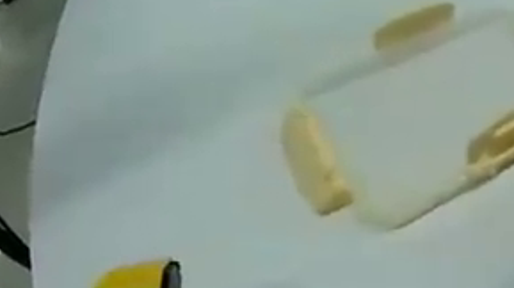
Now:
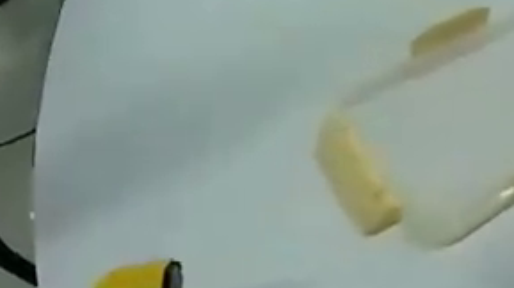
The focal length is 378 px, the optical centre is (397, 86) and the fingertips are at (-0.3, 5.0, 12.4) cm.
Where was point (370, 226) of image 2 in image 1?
[322, 206]
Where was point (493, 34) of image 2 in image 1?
[459, 30]
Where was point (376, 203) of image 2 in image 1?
[326, 185]
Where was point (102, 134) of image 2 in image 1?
[93, 122]
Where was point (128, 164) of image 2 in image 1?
[114, 150]
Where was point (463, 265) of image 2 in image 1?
[411, 249]
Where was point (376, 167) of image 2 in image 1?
[332, 153]
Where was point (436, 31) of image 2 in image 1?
[397, 25]
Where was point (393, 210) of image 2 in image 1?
[343, 193]
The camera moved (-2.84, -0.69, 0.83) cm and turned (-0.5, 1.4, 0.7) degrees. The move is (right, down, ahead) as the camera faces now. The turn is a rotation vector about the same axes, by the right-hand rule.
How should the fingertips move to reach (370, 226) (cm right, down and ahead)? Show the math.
Match in image 1: (322, 206)
Lens distortion: small
Without the rotation = (322, 206) rotated by (0.5, -1.4, -0.7) degrees = (314, 204)
Parallax in x = 314 - 370 = -56 px
Pixels from centre = 314 - 397 = -83 px
Depth = (focal length · move right - pixels from centre · move ahead) / parallax = (378 · (-2.84) - (-83) · 0.83) / (-56) = (-1073.52 - (-68.89)) / (-56) = -1004.63 / (-56) = 17.9 cm
Right of the camera ≈ -1.3 cm
Down from the camera ≈ 7.0 cm
Offset = (right, down, depth) - fingertips = (-1.3, 7.0, 17.9) - (-0.3, 5.0, 12.4) = (-1.0, 2.0, 5.5) cm
Between the fingers? no
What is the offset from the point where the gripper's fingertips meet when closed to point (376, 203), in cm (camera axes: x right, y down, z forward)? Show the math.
Match in image 1: (326, 185)
Lens distortion: small
Without the rotation = (326, 185) rotated by (0.5, -1.4, -0.7) degrees = (318, 183)
Parallax in x = 318 - 376 = -58 px
Pixels from centre = 318 - 397 = -79 px
Depth = (focal length · move right - pixels from centre · move ahead) / parallax = (378 · (-2.84) - (-79) · 0.83) / (-58) = (-1073.52 - (-65.57)) / (-58) = -1007.95 / (-58) = 17.4 cm
Right of the camera ≈ -1.0 cm
Down from the camera ≈ 5.6 cm
Offset = (right, down, depth) - fingertips = (-1.0, 5.6, 17.4) - (-0.3, 5.0, 12.4) = (-0.7, 0.6, 5.0) cm
Between the fingers? no
